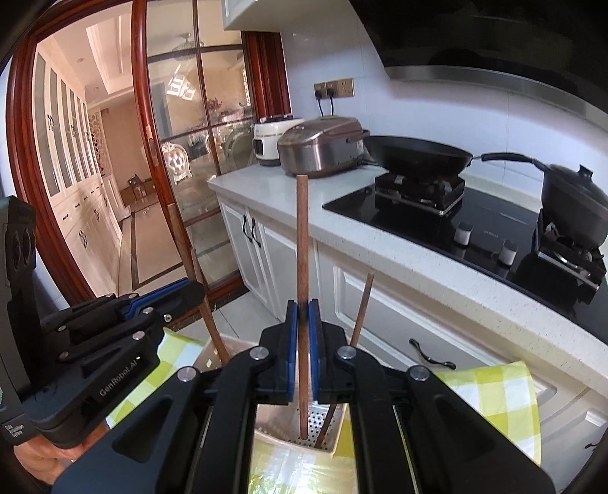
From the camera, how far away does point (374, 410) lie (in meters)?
0.053

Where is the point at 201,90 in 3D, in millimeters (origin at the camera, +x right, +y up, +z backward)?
(-558, 881, -988)

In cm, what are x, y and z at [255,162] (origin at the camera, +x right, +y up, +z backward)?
(-30.5, 56.2, -140.5)

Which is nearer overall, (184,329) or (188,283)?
(188,283)

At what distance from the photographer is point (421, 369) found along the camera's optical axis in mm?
68

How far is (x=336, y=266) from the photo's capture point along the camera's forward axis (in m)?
0.572

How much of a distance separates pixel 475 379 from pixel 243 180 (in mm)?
1020

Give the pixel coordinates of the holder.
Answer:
(323,429)

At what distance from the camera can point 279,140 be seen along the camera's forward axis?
2.710 feet

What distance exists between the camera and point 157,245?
2416 millimetres

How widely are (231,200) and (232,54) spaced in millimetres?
934

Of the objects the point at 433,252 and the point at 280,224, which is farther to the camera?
the point at 280,224

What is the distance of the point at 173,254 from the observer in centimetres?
216.2

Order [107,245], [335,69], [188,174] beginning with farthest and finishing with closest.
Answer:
[107,245], [188,174], [335,69]

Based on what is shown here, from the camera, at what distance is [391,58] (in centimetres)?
55.0

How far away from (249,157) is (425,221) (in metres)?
1.204

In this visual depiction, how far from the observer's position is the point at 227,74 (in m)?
1.030

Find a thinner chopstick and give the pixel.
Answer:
(363, 308)

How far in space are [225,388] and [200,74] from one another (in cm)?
143.8
